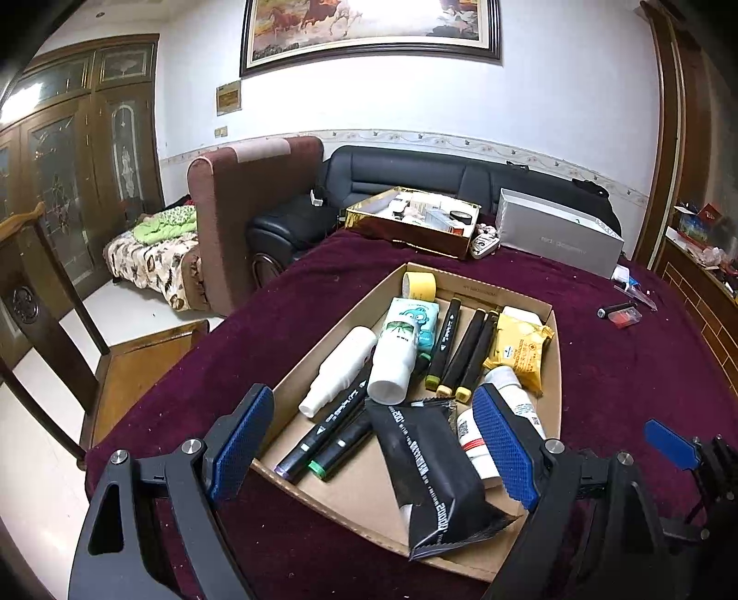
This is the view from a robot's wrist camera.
- the black markers seen at (461, 351) distance from viewpoint: 26 centimeters
- distance from camera to the yellow tape roll seen at (420, 286): 32 centimeters
- farther from camera (the cardboard tray seen at (556, 351) vs point (182, 176)): Point (182, 176)
- depth at the yellow packet seen at (521, 346): 24 centimeters
- the black pouch seen at (434, 466) depth from viewpoint: 14 centimeters
- deeper object, point (321, 380) vs point (358, 435): Point (321, 380)
- the cardboard tray seen at (556, 351) to the black pouch seen at (434, 466) straight line: 18 centimeters
